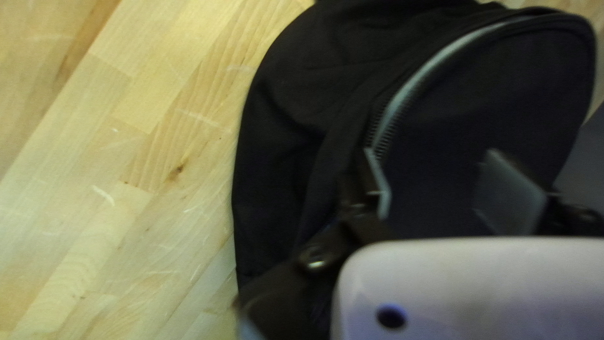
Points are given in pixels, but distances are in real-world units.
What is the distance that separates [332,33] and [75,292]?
0.278 meters

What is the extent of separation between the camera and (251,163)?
0.820ft

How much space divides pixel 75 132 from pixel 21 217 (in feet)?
0.223

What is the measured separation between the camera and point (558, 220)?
0.115 meters

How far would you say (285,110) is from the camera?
0.223 m

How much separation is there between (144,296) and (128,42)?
0.701ft

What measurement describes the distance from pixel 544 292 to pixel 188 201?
0.809 ft

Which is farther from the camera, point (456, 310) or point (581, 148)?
point (581, 148)

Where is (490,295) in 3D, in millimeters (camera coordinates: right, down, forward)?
(42, 28, 71)

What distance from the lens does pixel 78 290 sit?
258mm

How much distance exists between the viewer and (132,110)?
22.1 cm

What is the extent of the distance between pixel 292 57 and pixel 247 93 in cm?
4.8

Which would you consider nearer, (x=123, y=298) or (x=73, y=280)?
(x=73, y=280)

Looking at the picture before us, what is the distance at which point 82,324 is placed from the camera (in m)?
0.273

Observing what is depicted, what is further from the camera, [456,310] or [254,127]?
[254,127]

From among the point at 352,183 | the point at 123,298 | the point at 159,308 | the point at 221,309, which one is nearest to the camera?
the point at 352,183

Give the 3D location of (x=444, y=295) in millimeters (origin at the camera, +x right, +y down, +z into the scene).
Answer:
(33, 29, 73)

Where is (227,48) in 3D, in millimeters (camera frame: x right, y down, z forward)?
(-48, -83, 234)

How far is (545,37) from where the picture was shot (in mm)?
230

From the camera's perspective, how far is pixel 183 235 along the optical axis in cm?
28.5

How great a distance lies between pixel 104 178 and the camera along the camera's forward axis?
231 mm

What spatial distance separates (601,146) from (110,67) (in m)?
0.935

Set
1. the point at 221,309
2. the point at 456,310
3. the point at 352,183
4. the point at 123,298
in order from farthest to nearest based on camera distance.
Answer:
the point at 221,309 > the point at 123,298 > the point at 352,183 > the point at 456,310
